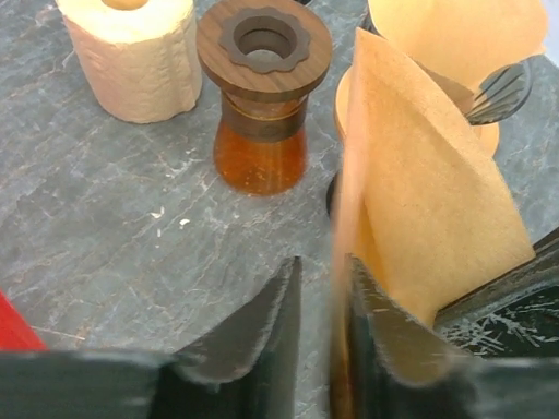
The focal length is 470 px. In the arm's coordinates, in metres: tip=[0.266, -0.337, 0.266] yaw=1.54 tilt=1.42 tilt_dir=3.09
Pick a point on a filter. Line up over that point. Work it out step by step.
Filter: pixel (426, 199)
Going straight down, the gripper lands at: (277, 401)
Error right in the picture ≈ 0.026 m
Error up in the picture ≈ 0.011 m
Picture right, in the arm's axes = (cos(yaw), sin(yaw)) = (cos(1.54), sin(1.54)) = (0.031, 1.000)
Picture up, in the arm's axes = (-sin(yaw), cos(yaw)) = (-1.000, 0.031)
Move = error right · picture right + error up · picture up = 0.026 · (0.031, 1.000) + 0.011 · (-1.000, 0.031) = (-0.010, 0.026) m
New position = tip + move = (0.266, -0.337) + (-0.010, 0.026) = (0.256, -0.311) m
Length of the move = √((-0.010)² + 0.026²) = 0.028 m
Lined up already (within 0.02 m)? 0.028 ≥ 0.02, so no
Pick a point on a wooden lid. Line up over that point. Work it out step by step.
Wooden lid: pixel (218, 48)
Going straight down, the gripper lands at: (277, 401)
Error right in the picture ≈ -0.062 m
Error up in the picture ≈ 0.210 m
Picture right, in the arm's axes = (cos(yaw), sin(yaw)) = (cos(1.54), sin(1.54)) = (0.031, 1.000)
Picture up, in the arm's axes = (-sin(yaw), cos(yaw)) = (-1.000, 0.031)
Move = error right · picture right + error up · picture up = -0.062 · (0.031, 1.000) + 0.210 · (-1.000, 0.031) = (-0.212, -0.055) m
New position = tip + move = (0.266, -0.337) + (-0.212, -0.055) = (0.054, -0.392) m
Length of the move = √((-0.212)² + (-0.055)²) = 0.219 m
Lined up already (within 0.02 m)? 0.219 ≥ 0.02, so no
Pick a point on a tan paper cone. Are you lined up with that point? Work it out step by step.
Tan paper cone: pixel (458, 12)
Going straight down, the gripper lands at: (277, 401)
Error right in the picture ≈ 0.093 m
Error up in the picture ≈ 0.205 m
Picture right, in the arm's axes = (cos(yaw), sin(yaw)) = (cos(1.54), sin(1.54)) = (0.031, 1.000)
Picture up, in the arm's axes = (-sin(yaw), cos(yaw)) = (-1.000, 0.031)
Move = error right · picture right + error up · picture up = 0.093 · (0.031, 1.000) + 0.205 · (-1.000, 0.031) = (-0.202, 0.099) m
New position = tip + move = (0.266, -0.337) + (-0.202, 0.099) = (0.064, -0.238) m
Length of the move = √((-0.202)² + 0.099²) = 0.225 m
Lined up (within 0.02 m)? 0.225 ≥ 0.02, so no
